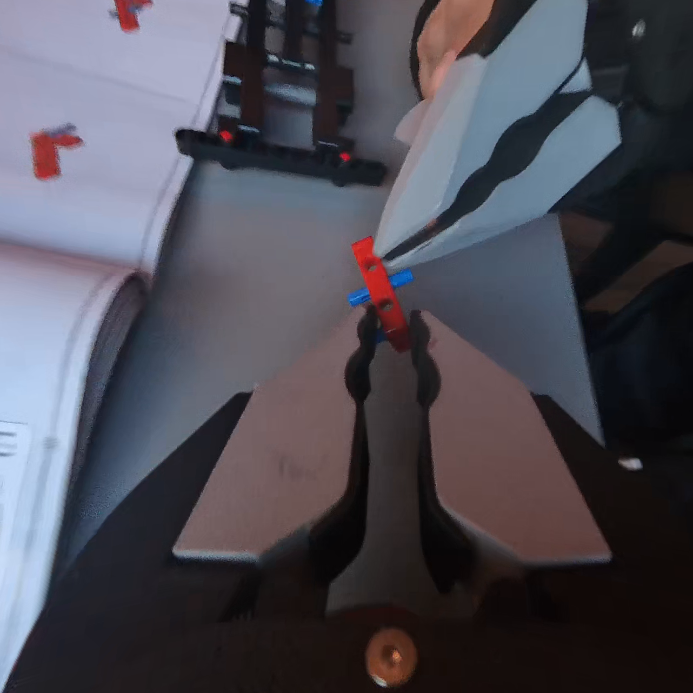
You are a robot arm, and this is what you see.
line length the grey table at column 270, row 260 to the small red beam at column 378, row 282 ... 0.06 metres
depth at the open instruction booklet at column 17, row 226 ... 0.17 metres
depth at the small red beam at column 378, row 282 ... 0.15 metres
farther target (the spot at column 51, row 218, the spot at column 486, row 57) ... the spot at column 51, row 218
